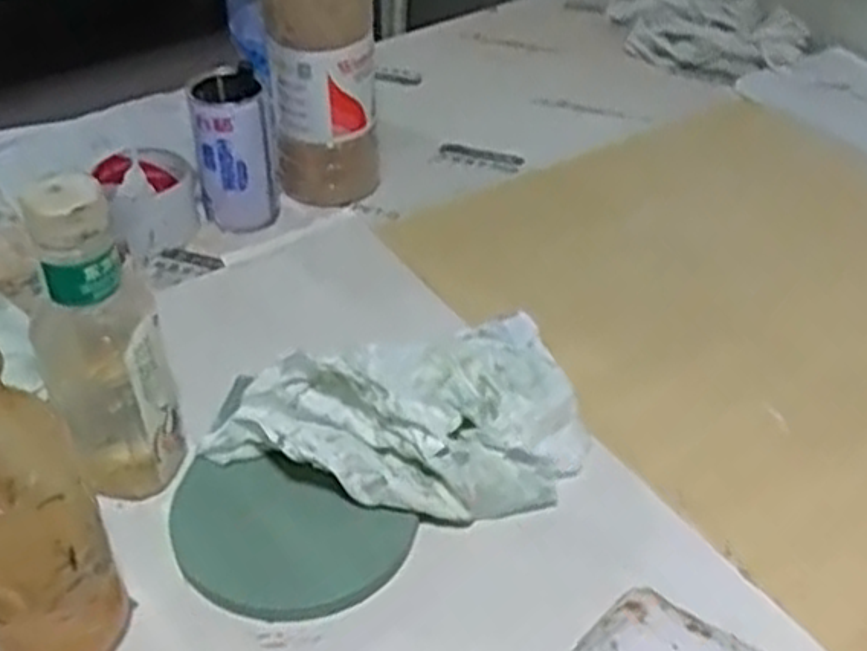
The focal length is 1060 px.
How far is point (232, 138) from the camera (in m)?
0.848
